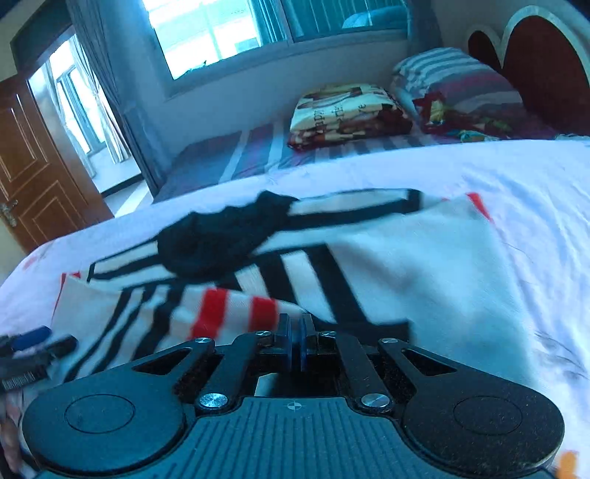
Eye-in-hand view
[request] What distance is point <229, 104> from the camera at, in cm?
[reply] 145.5
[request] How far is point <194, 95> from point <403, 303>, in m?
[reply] 1.746
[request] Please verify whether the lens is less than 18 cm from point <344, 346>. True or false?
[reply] true
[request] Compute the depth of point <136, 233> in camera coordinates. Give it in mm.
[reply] 323
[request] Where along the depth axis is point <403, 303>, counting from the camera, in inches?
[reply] 6.1
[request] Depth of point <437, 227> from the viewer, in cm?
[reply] 18.3
